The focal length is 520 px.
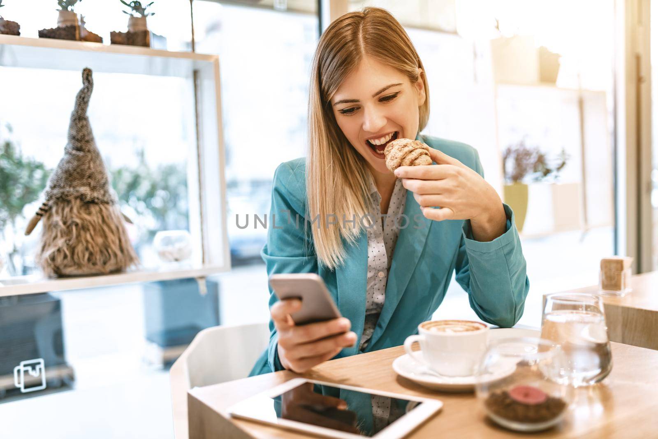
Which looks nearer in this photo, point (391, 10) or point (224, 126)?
point (224, 126)

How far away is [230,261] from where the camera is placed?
1768 mm

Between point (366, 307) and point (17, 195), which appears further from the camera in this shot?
point (17, 195)

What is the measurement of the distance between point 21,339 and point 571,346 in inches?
59.5

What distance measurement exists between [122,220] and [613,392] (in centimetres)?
137

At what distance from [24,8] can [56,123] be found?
12.8 inches

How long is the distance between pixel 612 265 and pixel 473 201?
2.80 feet

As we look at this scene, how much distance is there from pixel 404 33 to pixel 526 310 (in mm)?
1928

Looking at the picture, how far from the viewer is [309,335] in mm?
754

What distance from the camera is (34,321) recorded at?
158 cm

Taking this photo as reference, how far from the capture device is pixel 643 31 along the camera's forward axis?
10.4 ft

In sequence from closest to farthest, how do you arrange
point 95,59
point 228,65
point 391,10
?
point 95,59, point 228,65, point 391,10

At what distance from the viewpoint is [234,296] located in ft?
6.49

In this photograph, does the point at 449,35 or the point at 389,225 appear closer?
the point at 389,225

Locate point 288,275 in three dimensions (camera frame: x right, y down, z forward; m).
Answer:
(-0.05, 0.07, 0.67)

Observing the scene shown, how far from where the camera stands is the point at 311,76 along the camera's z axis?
129 cm

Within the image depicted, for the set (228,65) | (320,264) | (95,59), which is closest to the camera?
(320,264)

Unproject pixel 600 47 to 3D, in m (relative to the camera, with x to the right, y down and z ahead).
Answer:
(1.60, -1.01, 3.08)

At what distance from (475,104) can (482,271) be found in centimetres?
149

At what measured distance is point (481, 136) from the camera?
2418 mm

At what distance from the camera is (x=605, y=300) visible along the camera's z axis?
147cm

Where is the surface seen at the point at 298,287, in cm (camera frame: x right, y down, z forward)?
(-4, 9, 68)

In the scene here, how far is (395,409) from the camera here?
0.62 meters
